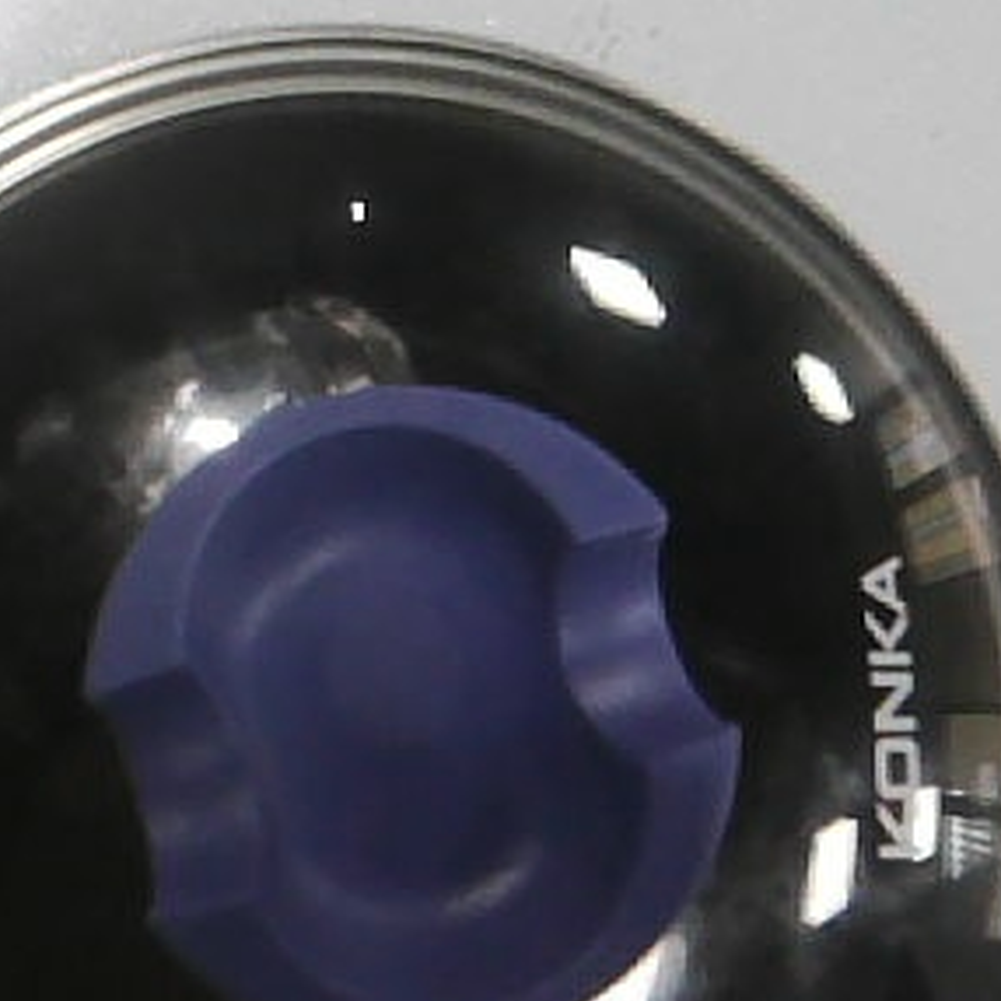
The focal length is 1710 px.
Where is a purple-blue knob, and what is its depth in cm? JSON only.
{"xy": [425, 754], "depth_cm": 16.1}
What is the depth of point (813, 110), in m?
0.316
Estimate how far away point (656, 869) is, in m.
0.159
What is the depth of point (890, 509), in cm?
21.2
